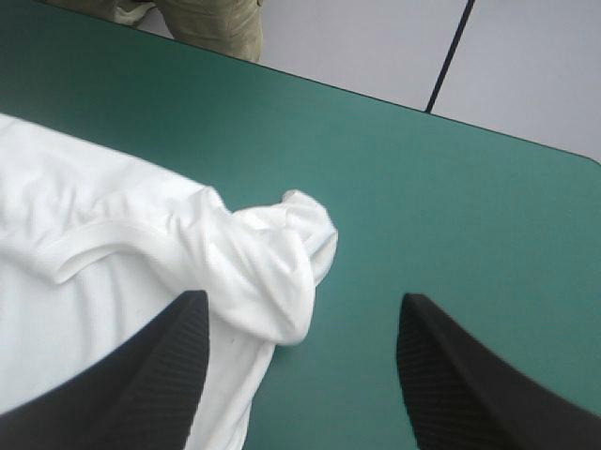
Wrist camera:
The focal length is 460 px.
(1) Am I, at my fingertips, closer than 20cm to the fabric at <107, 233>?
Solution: No.
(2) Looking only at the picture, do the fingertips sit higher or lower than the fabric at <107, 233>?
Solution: Lower.
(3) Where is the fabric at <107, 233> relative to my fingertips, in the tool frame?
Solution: 15.7cm to the left / 8.3cm down / 24.0cm forward.
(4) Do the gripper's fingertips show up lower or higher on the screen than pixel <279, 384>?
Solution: Higher.
